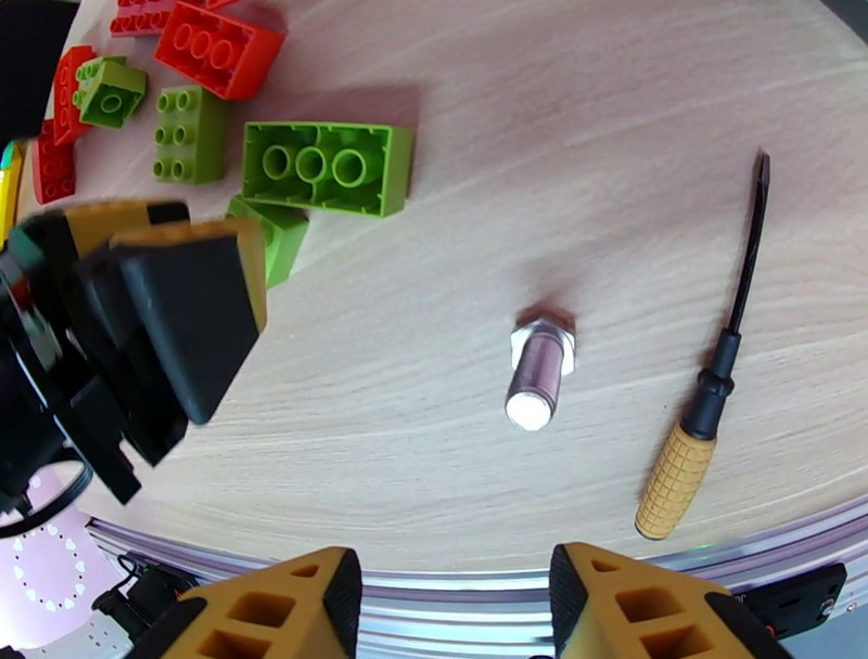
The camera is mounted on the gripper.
Q: What direction should the gripper shift laterally to get farther from the green lego seen at (350, 168)? Return JSON.
A: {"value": "right"}
Q: Which direction must the green brick seen at (284, 224) be moved, horizontally, to be centred in the photograph? Return JSON.
A: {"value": "right"}
